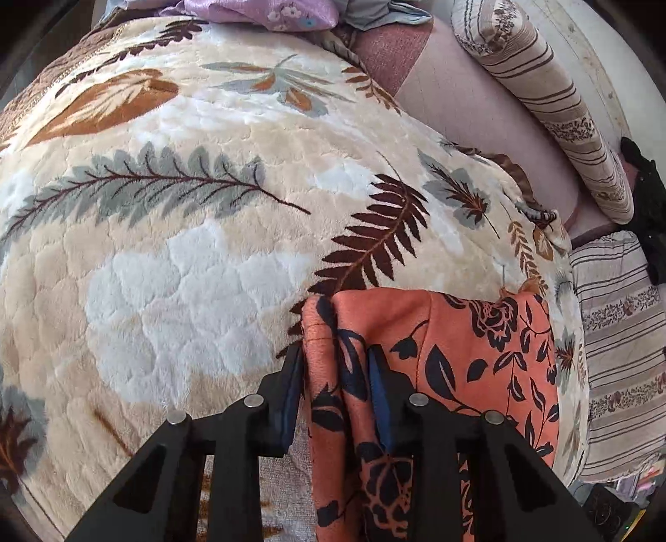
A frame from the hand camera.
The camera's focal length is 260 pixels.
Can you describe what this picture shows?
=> A black two-jaw gripper is at a folded orange cloth with a dark floral print, lying on a cream quilted cover with leaf designs, with striped cushions or upholstery to the right.
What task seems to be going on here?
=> Folding or moving a piece of fabric
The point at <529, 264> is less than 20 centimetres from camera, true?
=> Nope.
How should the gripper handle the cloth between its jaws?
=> Pinch the folded edge gently but firmly and lift it slowly so the folds stay in place.
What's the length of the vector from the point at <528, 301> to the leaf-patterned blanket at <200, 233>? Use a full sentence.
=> Measured point to point, the point at <528, 301> and the leaf-patterned blanket at <200, 233> are 25.4 centimetres apart.
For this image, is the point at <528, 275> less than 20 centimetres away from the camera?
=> Nope.
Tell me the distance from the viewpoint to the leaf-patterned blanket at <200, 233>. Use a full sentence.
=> The camera depth at the leaf-patterned blanket at <200, 233> is 12.6 centimetres.
